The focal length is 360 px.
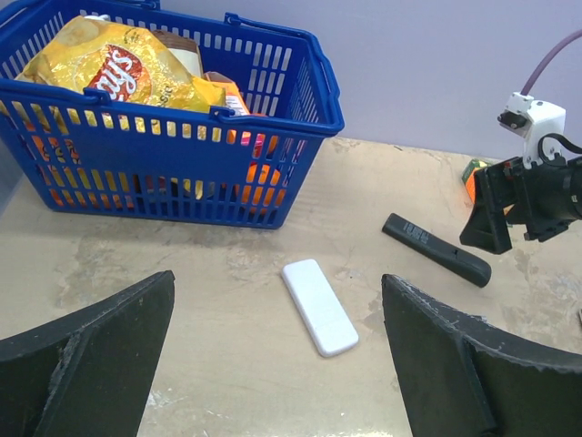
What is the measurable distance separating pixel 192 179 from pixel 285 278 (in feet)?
0.577

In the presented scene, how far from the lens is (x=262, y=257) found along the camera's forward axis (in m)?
0.505

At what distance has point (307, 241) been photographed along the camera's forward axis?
54.4 cm

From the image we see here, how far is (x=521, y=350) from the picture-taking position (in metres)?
0.073

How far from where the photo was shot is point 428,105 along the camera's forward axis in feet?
2.402

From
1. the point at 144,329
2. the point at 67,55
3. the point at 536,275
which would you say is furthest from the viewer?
the point at 536,275

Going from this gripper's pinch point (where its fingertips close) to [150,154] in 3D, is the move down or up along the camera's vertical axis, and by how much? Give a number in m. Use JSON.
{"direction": "up", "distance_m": 0.102}

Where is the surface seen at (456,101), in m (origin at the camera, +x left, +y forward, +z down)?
(-0.331, 0.730, -0.249)

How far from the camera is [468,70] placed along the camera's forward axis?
2.239 feet

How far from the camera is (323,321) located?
17.28 inches

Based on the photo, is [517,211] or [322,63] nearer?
[517,211]

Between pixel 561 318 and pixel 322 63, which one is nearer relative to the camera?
pixel 322 63

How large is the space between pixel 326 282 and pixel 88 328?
0.407 m

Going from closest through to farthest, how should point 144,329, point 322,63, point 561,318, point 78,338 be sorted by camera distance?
point 78,338 < point 144,329 < point 322,63 < point 561,318

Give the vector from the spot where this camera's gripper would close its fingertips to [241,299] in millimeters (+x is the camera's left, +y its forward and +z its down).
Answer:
(63, 306, 75)

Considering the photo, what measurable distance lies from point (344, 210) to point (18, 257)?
0.461 meters

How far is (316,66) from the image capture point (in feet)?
1.665

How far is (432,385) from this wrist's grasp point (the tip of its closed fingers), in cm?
7.3

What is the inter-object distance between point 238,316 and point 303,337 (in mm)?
84

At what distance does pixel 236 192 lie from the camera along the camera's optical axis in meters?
0.473

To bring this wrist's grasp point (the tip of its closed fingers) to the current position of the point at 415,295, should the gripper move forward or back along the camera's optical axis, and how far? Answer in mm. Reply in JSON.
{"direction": "back", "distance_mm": 34}

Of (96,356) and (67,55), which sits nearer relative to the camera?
(96,356)

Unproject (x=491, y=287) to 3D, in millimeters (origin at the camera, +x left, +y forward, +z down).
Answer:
(-311, 561, 105)

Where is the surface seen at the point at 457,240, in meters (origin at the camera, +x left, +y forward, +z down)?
(-0.283, 0.619, 0.034)

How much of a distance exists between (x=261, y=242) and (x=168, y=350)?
0.639 ft

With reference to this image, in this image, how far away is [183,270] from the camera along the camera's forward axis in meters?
0.463

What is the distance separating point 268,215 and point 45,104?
285mm
